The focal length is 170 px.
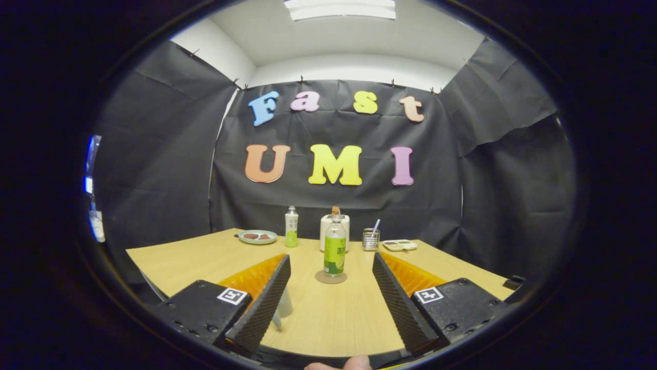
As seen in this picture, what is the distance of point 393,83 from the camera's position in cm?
108.5

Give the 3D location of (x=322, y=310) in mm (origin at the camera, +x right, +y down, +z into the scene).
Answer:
(-22, 280, 239)

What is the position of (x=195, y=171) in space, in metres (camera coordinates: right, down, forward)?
(-0.940, -0.132, 0.823)

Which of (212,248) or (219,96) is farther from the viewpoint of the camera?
(219,96)

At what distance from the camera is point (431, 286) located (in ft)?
0.235

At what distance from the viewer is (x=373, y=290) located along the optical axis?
0.328 meters

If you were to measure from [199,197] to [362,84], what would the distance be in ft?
5.208

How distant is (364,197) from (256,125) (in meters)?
0.979

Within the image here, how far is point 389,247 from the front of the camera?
685mm

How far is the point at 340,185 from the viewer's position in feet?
3.351

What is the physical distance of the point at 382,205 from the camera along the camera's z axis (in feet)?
3.227

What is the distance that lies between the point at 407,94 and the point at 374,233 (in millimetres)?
1256

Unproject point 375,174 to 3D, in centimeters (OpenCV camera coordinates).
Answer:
(26.4, -9.6, 101.0)

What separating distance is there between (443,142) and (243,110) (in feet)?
5.249

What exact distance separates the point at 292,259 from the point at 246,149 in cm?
92.7

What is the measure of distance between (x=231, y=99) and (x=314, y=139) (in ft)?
3.154

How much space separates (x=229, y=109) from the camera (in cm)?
106.6

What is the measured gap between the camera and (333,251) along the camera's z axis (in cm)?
42.3

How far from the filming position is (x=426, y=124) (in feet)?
3.234

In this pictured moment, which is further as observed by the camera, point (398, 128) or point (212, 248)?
point (398, 128)

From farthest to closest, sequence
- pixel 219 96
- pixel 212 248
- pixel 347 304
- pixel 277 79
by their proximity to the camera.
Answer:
pixel 277 79, pixel 219 96, pixel 212 248, pixel 347 304

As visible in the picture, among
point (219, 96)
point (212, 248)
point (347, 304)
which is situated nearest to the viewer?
point (347, 304)

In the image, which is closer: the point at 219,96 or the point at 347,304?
the point at 347,304
